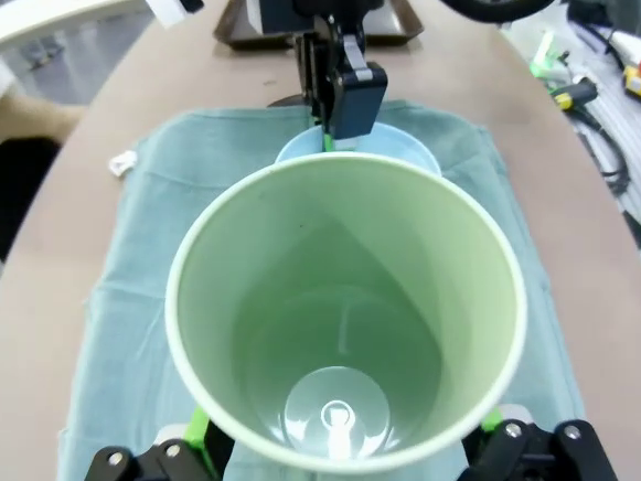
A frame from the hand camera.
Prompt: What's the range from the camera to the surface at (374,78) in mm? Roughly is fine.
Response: around 223 millimetres

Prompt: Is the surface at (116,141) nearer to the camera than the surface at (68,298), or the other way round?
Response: the surface at (68,298)

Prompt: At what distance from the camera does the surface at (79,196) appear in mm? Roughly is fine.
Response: around 341 millimetres

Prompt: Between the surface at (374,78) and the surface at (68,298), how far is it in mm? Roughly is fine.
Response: around 277 millimetres

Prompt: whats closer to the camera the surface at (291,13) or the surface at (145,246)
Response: the surface at (291,13)

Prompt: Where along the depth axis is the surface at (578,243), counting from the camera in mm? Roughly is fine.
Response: around 299 millimetres

